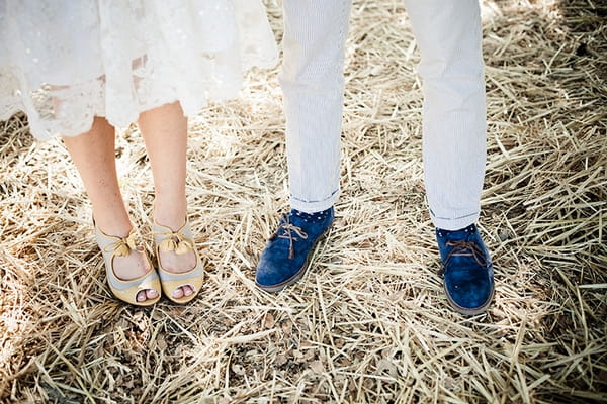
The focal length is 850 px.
The pair of gold heels located at (152, 276) — how wide is it in reality (m)? Use a full sentence. Answer: The span of the pair of gold heels located at (152, 276) from edge to edge is 0.20m.
The blue suede shoe located at (465, 270) — how wide is it in reality (m)? Use a full sentence. Answer: The span of the blue suede shoe located at (465, 270) from edge to edge is 0.11m.
Taking depth into account, what's the distance between the blue suede shoe located at (465, 270) and the pair of gold heels located at (152, 276) (m)? Use a full sentence. Answer: Going straight from the blue suede shoe located at (465, 270) to the pair of gold heels located at (152, 276) covers 0.63m.
